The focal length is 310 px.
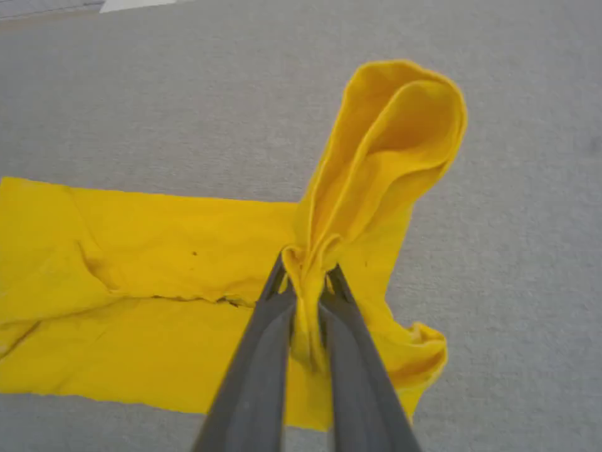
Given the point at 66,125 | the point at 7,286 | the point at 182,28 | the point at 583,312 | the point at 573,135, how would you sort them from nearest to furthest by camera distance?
the point at 583,312 < the point at 7,286 < the point at 573,135 < the point at 66,125 < the point at 182,28

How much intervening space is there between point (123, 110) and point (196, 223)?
164 millimetres

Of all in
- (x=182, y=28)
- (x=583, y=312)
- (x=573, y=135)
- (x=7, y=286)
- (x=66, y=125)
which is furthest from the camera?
(x=182, y=28)

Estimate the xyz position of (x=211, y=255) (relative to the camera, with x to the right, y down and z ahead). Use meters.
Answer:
(-0.065, 0.022, 0.226)

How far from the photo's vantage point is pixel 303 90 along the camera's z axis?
0.928 ft

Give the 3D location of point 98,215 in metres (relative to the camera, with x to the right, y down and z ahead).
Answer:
(-0.163, -0.008, 0.245)

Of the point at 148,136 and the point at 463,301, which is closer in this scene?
the point at 463,301

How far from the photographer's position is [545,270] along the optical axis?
21.0 cm

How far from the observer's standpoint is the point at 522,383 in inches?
7.48

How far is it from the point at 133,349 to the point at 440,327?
21.3 cm

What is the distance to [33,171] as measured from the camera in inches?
11.45

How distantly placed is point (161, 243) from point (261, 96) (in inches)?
6.24

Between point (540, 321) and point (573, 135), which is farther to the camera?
point (573, 135)

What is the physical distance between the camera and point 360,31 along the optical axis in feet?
1.000

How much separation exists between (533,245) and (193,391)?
0.254 m

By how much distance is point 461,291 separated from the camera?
0.695 feet

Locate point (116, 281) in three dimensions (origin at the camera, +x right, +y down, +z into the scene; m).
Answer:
(-0.136, 0.041, 0.226)

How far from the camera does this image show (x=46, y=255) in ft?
0.730

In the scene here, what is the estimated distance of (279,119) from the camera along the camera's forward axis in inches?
10.75

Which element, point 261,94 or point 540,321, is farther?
point 261,94

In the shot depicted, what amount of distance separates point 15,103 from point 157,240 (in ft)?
0.917

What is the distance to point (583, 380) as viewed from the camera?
18.6 centimetres

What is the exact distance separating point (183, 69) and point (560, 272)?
14.41 inches
